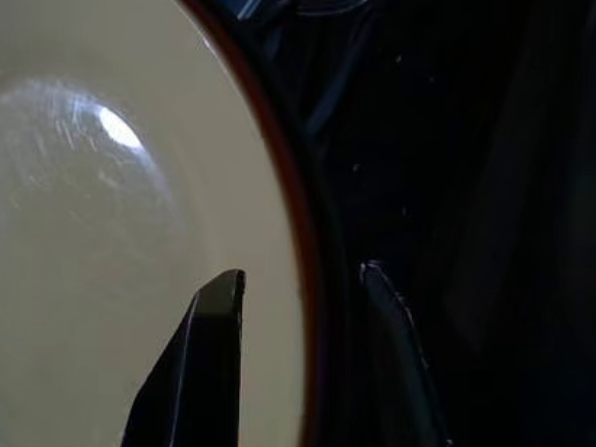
the spot at pixel (57, 240) depth (from camera) = 18 centimeters
the spot at pixel (209, 135) depth (from camera) = 13 centimeters
the spot at pixel (328, 446) depth (from camera) = 12 centimeters
